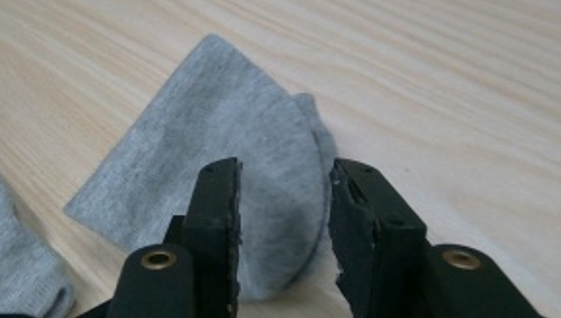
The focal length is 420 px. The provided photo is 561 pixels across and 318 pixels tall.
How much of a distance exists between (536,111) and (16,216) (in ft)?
0.657

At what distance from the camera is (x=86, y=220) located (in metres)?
0.129

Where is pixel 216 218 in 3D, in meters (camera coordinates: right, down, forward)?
(-0.011, 0.010, 0.072)

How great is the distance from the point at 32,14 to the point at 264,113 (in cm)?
15.5

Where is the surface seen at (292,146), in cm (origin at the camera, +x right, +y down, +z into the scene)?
(0.3, -0.3, 11.8)

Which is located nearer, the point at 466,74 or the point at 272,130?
the point at 272,130

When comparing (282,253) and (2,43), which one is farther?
(2,43)

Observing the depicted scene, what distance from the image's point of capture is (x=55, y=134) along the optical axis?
0.171 meters

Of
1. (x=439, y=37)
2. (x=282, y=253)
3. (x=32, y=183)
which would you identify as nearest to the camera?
(x=282, y=253)

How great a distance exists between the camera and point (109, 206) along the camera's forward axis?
0.130 meters

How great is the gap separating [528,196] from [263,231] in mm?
97

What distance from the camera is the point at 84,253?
14.5 cm

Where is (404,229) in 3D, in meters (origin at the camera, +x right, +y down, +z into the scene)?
(0.020, 0.011, 0.069)

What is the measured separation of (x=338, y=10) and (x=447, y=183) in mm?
94

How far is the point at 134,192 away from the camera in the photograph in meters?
0.134

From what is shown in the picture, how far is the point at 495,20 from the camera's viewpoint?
0.618 ft

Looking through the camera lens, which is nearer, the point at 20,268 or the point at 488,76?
the point at 20,268

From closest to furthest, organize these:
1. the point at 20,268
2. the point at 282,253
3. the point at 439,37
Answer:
the point at 282,253 < the point at 20,268 < the point at 439,37

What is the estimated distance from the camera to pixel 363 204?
0.078 metres

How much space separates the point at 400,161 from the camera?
157 mm

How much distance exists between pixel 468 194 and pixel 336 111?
2.21 inches

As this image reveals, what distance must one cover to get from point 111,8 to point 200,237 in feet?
0.581

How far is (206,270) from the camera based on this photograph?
0.071 metres
